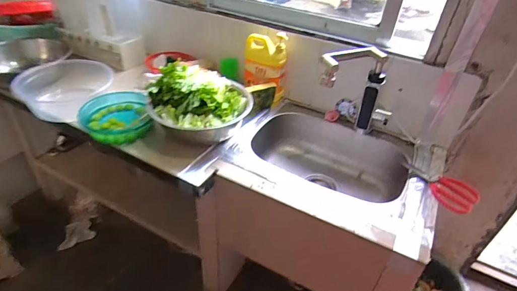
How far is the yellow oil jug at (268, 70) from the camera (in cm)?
114.8
